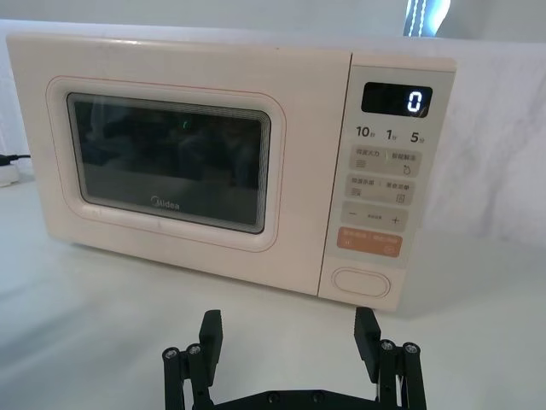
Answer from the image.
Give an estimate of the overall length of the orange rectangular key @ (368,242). 59 mm
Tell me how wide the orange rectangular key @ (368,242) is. 22 mm
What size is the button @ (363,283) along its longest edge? 59 mm
